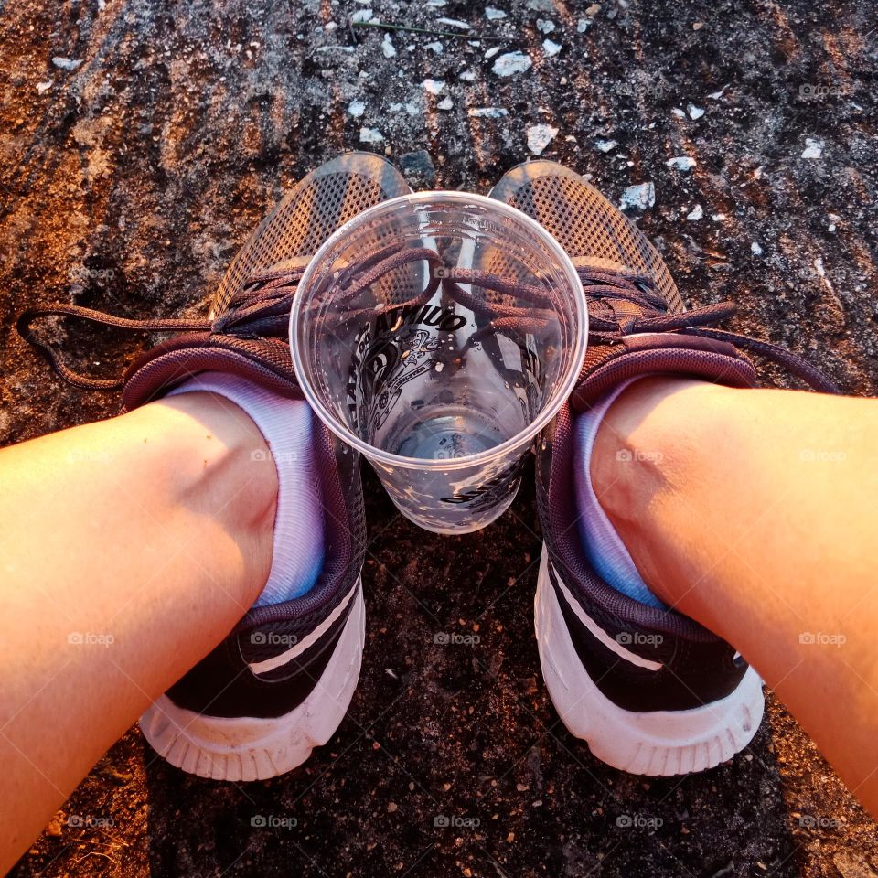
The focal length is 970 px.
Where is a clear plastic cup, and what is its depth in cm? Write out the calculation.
Position in the image: (441, 348)
Edges: (430, 192), (452, 532)
Size in the image = sqrt((452 - 430)^2 + (532 - 192)^2) = 341 px
Actual size ≈ 12.4 cm
Depth = focal length * actual size / size in the image = 970 * 12.4 / 341 = 35.3 cm
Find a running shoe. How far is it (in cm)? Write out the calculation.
Position in the image: (320, 624)
Edges: (261, 779), (306, 176)
Size in the image = sqrt((306 - 261)^2 + (779 - 176)^2) = 605 px
Actual size ≈ 24.0 cm
Depth = focal length * actual size / size in the image = 970 * 24.0 / 605 = 38.5 cm
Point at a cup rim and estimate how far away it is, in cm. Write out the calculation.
Position in the image: (467, 458)
Edges: (308, 401), (577, 274)
Size in the image = sqrt((577 - 308)^2 + (401 - 274)^2) = 297 px
Actual size ≈ 9.2 cm
Depth = focal length * actual size / size in the image = 970 * 9.2 / 297 = 30.0 cm
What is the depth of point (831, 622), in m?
0.278
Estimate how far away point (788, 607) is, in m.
0.289
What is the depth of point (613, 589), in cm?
34.7
